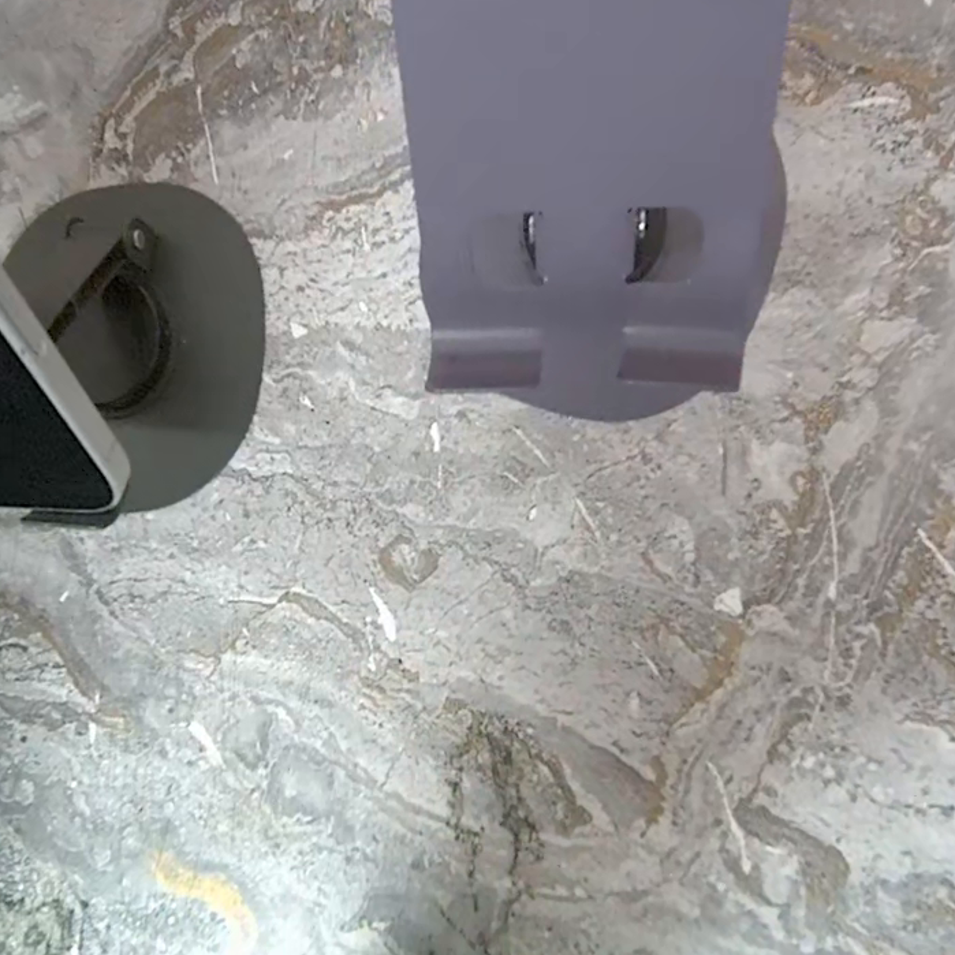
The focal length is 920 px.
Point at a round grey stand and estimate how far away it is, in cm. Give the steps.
Position in the image: (196, 291)
Edges: (96, 188), (227, 464)
Size in the image = √((227 - 96)² + (464 - 188)²) = 306 px
Real size ≈ 8.1 cm
Depth = focal length × real size / size in the image = 920 × 8.1 / 306 = 24.4 cm
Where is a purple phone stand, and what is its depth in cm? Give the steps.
Position in the image: (588, 7)
Edges: (405, 120), (777, 85)
Size in the image = √((777 - 405)² + (120 - 85)²) = 374 px
Real size ≈ 6.0 cm
Depth = focal length × real size / size in the image = 920 × 6.0 / 374 = 14.8 cm
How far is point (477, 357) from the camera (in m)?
0.176
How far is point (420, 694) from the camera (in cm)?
21.8
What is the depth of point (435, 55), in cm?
14.9
